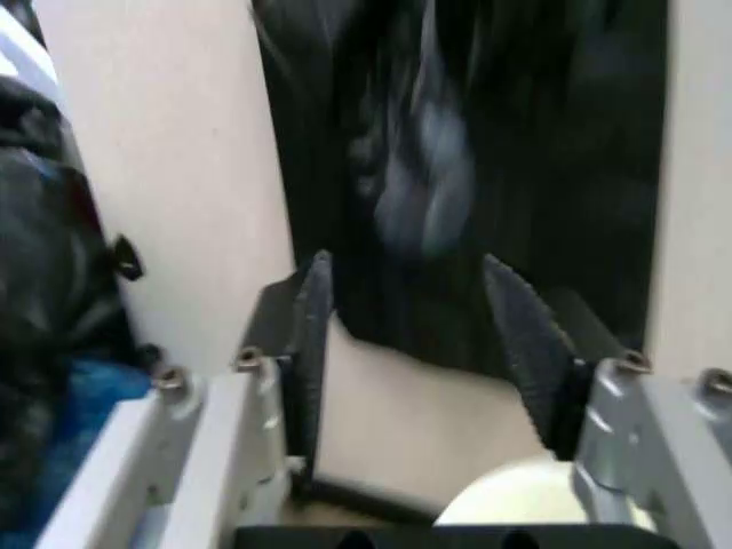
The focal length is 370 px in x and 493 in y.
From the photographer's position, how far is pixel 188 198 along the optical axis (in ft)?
1.764

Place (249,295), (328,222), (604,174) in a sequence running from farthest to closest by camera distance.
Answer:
(249,295) → (328,222) → (604,174)

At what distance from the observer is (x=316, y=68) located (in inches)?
13.39

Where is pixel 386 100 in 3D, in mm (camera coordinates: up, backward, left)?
(120, -334, -22)

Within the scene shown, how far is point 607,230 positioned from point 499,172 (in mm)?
92

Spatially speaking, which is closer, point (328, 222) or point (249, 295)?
point (328, 222)

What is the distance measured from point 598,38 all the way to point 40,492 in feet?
2.258

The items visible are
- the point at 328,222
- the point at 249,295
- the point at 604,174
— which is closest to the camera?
the point at 604,174

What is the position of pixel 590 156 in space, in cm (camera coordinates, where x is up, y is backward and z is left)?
(7.0, -28.3, -17.7)

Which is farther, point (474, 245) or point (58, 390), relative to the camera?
point (58, 390)

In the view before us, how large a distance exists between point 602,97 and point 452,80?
11.1 cm

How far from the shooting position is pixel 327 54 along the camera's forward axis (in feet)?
1.094

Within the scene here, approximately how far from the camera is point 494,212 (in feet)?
1.097

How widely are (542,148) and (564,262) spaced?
7.8 centimetres

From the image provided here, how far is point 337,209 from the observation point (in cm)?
38.8

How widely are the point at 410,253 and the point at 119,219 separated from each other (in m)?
0.504

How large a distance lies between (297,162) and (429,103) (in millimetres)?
139

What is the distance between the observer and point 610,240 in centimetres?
29.8

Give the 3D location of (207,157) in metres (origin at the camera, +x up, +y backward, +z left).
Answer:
(0.122, -0.502, 0.210)

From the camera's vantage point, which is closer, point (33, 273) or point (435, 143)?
point (435, 143)

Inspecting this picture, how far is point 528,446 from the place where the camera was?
46.9 cm

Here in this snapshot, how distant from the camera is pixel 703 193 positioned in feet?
1.055

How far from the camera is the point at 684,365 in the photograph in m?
0.371
